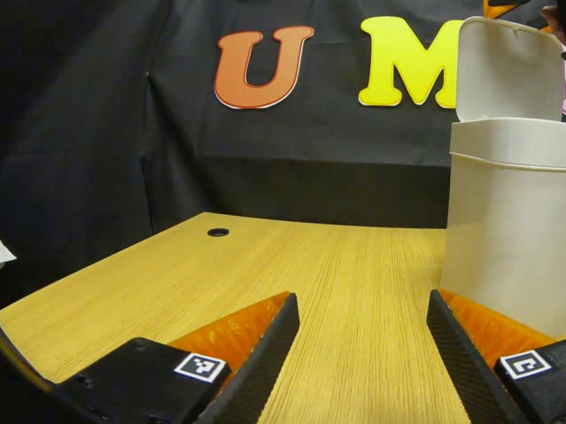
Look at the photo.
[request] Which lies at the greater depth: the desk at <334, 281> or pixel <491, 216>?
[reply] desk at <334, 281>
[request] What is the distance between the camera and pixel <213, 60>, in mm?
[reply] 731
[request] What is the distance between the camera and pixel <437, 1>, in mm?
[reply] 481
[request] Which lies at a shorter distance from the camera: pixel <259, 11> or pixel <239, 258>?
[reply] pixel <239, 258>
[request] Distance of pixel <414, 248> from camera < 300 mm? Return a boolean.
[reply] False
